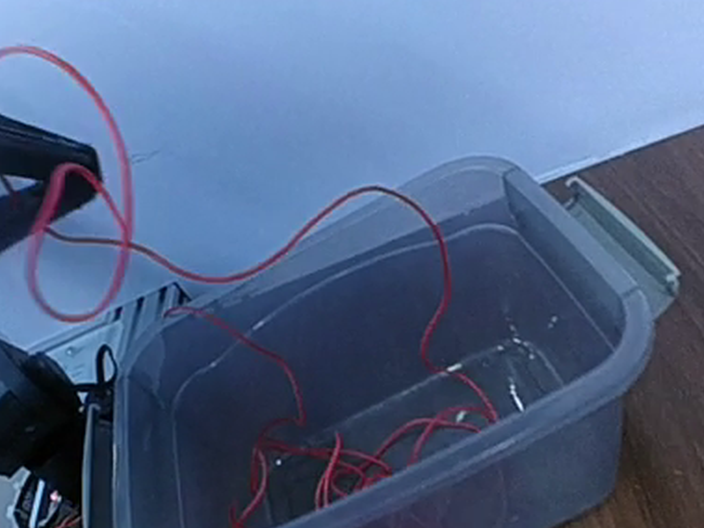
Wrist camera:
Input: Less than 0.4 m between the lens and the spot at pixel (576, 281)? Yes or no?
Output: yes
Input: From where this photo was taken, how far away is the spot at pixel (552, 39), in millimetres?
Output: About 485 mm.
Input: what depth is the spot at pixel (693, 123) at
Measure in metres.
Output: About 0.484 m.
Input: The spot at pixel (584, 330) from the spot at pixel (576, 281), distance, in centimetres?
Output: Just about 2.9 cm.
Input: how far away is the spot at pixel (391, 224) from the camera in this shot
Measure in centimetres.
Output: About 34.2 cm.
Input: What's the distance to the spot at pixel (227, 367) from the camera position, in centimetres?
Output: Somewhere near 35.7 cm.
